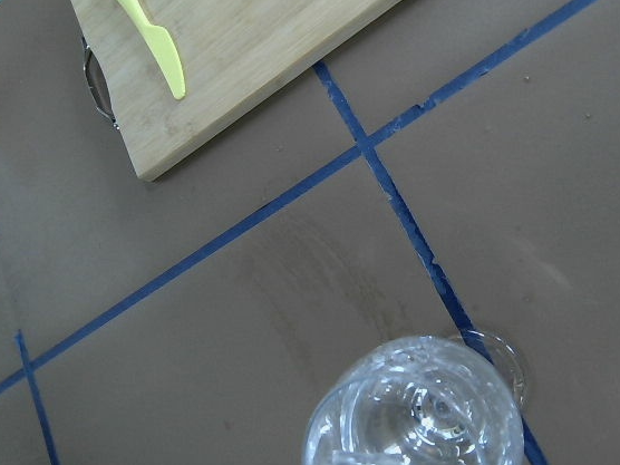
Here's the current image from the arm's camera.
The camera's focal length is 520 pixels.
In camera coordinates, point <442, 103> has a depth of 0.373 m.
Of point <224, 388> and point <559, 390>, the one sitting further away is point <224, 388>.
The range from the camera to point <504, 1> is 0.362 m.
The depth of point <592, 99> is 0.331 m.
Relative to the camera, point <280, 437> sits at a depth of 0.397 m.
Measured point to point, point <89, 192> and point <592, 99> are 0.439 m apart.
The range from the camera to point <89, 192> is 0.510 m.
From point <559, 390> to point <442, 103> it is 0.210 m.
